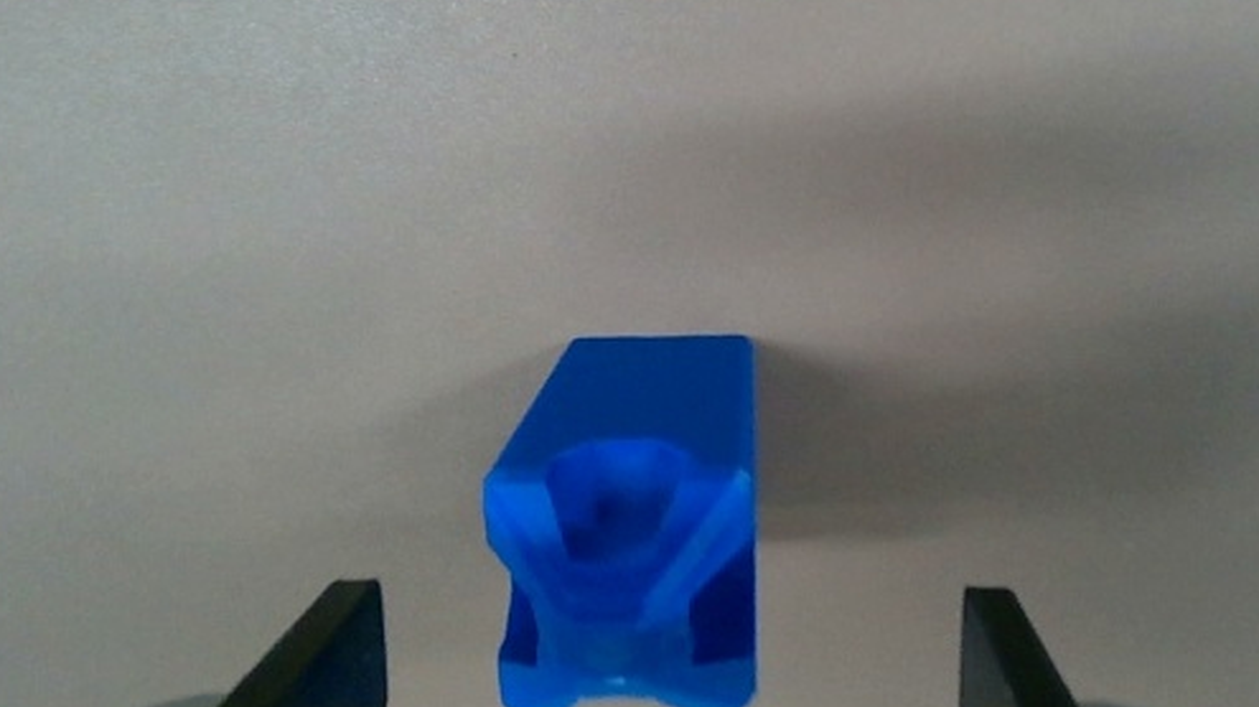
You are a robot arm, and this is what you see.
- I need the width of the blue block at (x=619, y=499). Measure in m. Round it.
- 0.04 meters or so.
